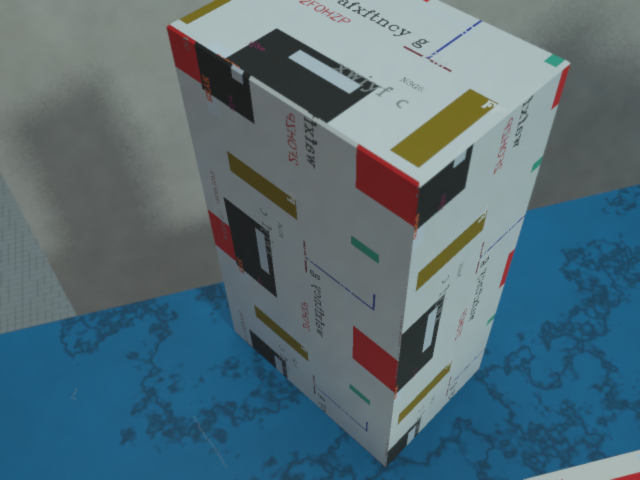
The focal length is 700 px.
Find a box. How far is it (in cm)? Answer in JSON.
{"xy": [365, 190], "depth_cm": 17.3}
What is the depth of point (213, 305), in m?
0.335
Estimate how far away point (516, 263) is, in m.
0.347
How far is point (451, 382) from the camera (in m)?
0.284
